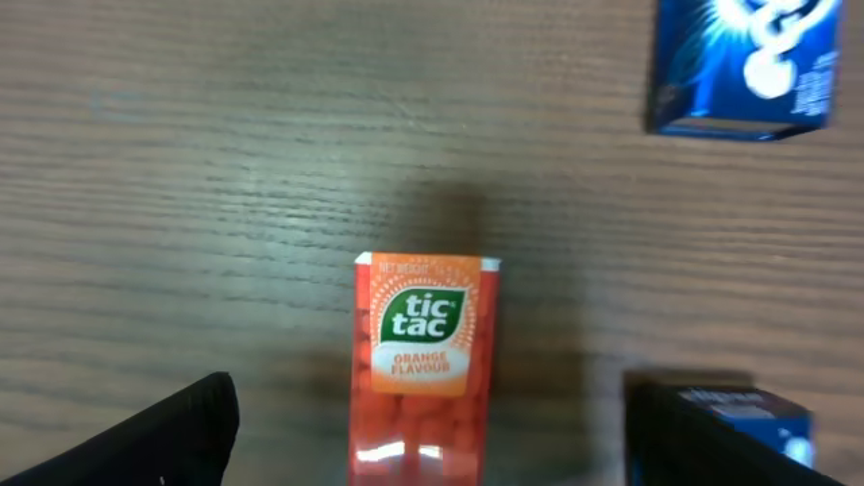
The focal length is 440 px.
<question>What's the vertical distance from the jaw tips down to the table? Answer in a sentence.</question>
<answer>The drop is 0.034 meters.</answer>
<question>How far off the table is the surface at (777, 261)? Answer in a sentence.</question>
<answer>Its height is 0.000 meters.</answer>
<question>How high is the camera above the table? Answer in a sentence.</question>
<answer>It's 0.130 meters up.</answer>
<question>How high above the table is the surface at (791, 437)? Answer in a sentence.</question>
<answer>It's 0.028 meters up.</answer>
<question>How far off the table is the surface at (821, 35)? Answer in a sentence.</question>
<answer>Its height is 0.030 meters.</answer>
